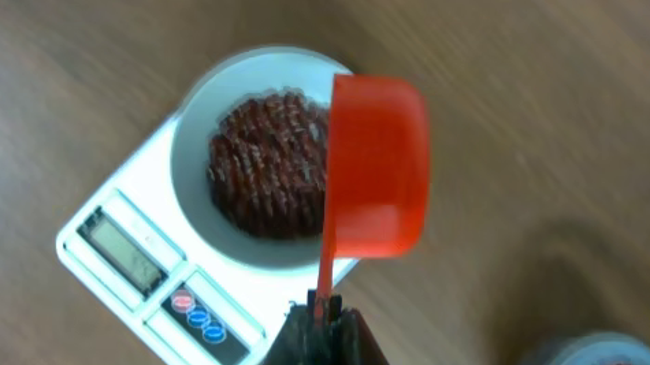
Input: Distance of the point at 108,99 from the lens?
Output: 31.7 cm
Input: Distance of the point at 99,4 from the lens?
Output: 31.7 cm
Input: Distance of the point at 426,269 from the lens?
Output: 32.8 cm
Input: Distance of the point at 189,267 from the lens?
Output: 29.8 cm
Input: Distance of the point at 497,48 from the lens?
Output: 33.3 cm
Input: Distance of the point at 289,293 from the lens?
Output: 29.8 cm
